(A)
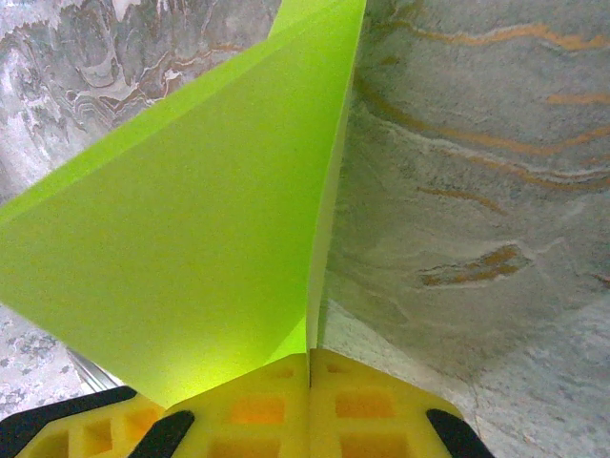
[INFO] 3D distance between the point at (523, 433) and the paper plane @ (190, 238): 0.086 m
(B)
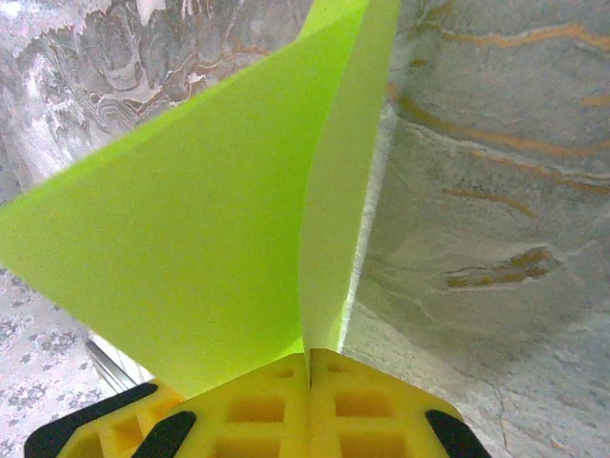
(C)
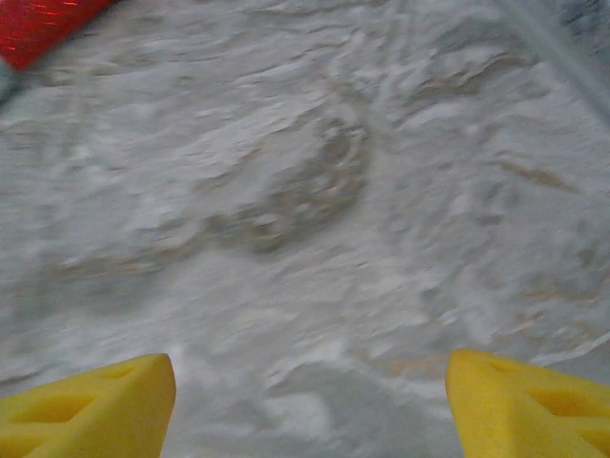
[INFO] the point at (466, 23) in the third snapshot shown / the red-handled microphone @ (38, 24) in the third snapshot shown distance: 0.312 m
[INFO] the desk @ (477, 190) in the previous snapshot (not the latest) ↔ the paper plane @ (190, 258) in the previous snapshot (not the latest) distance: 0.060 m
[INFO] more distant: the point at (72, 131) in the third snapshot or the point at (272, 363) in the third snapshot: the point at (72, 131) in the third snapshot
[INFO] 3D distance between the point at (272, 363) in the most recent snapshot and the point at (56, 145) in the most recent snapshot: 0.216 m
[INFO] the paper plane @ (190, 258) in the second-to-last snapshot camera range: 0.076 m
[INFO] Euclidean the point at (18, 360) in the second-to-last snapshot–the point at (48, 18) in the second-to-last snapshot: 0.569 m
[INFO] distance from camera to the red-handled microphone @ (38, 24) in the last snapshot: 0.270 m
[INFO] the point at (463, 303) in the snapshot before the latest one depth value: 0.087 m
